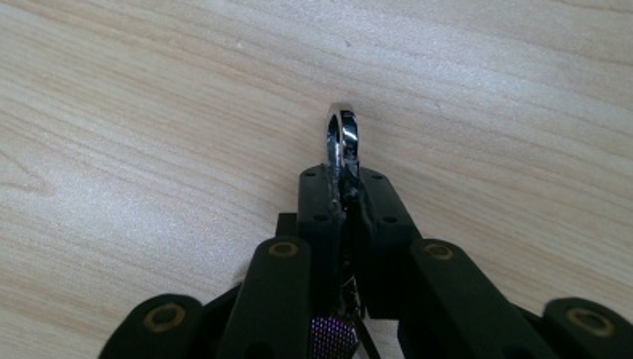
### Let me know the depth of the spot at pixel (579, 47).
11.0 centimeters

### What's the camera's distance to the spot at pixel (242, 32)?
10.6 centimeters

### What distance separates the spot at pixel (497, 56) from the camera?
10.9 centimeters

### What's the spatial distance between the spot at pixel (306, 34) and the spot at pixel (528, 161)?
8.1 centimeters

